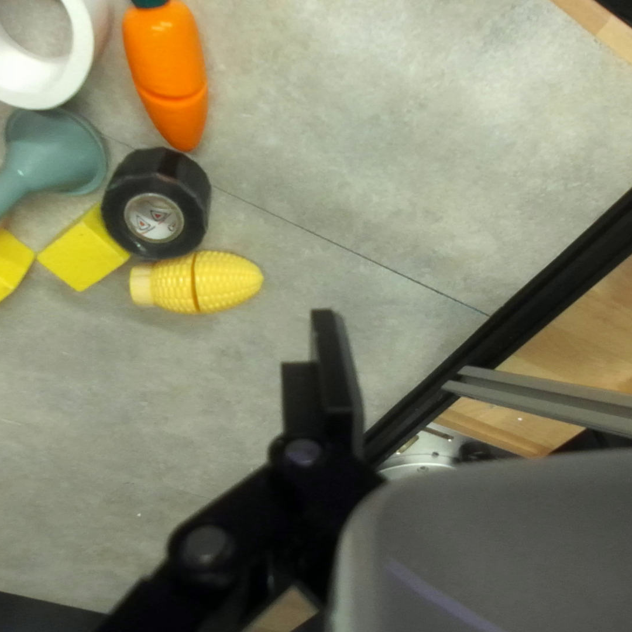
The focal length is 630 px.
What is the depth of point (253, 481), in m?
0.11
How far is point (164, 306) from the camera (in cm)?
37.5
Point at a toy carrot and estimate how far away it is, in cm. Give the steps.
Pixel: (169, 75)
Endpoints: (134, 84), (205, 68)
Apparent size = √((205 − 134)² + (84 − 68)²) = 73 px
True size ≈ 3.3 cm
Depth = focal length × true size ÷ apparent size = 630 × 3.3 ÷ 73 = 28.5 cm
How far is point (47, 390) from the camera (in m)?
0.48
